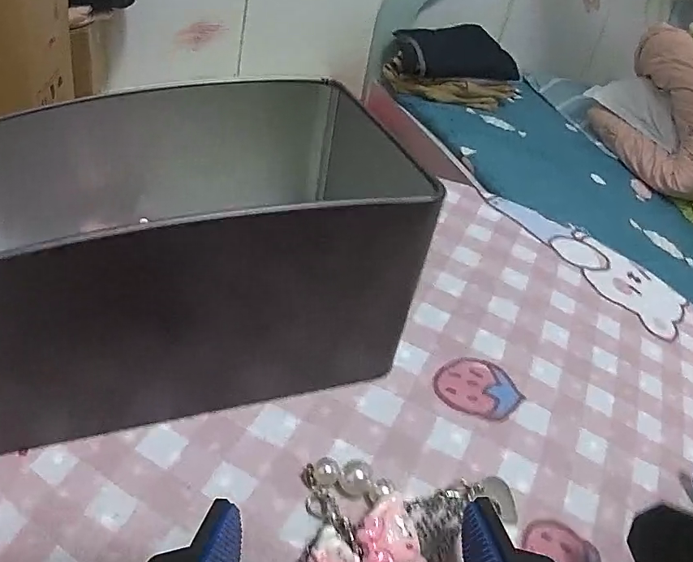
If I'm looking through this camera, how far away is the metal box near [157, 319]? No need to be exact. Write numbers in words.
eleven centimetres

I'd like the distance from the camera to the pink checked tabletop near [596, 360]. No need to be exact. Write numbers in words.
nineteen centimetres

Could you check which is nearer to the camera, the surface at [372, 88] or the surface at [579, 390]?
the surface at [579, 390]

need distance the pink checked tabletop near [596, 360] to the metal box near [157, 319]
No need to be exact. Write numbers in words.
seventeen centimetres

How much farther from the viewer is the surface at [228, 42] than the surface at [413, 478]? No need to be exact. Write numbers in words.
one hundred fifteen centimetres

Which one is closer up, the surface at [10, 60] or the surface at [561, 53]?
the surface at [10, 60]

Give an estimate of the distance between the surface at [579, 390] and the surface at [346, 92]. No need to be exact. Write numbers in words.
fourteen centimetres

Tell me the distance from the camera to the surface at [346, 92]. No need to be exact. Write numbers in words.
eighteen centimetres

